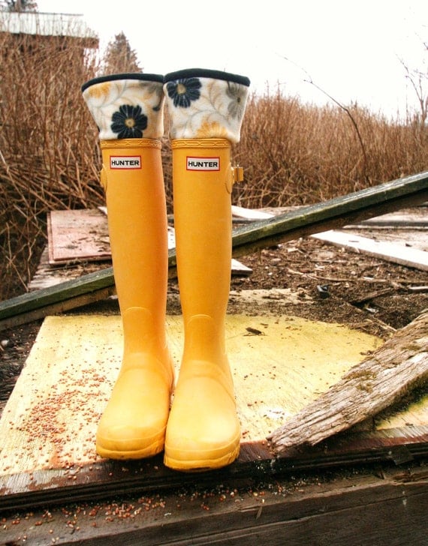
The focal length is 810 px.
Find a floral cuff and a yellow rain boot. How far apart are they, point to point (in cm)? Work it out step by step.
Floral cuff: at (206, 103), depth ≈ 122.9 cm
Yellow rain boot: at (203, 264), depth ≈ 127.2 cm
Difference in the image plane ≈ 24.3 cm
Depth difference = 127.2 - 122.9 = 4.3 cm
Distance = sqrt(difference in the image plane^2 + depth difference^2) = sqrt(24.3^2 + 4.3^2) = 24.7 cm
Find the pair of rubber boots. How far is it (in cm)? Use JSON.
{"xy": [148, 261], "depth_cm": 133.3}
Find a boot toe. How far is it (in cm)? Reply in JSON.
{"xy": [129, 441], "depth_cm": 114.7}
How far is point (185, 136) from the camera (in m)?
1.246
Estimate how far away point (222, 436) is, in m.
1.157
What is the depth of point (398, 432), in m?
1.230
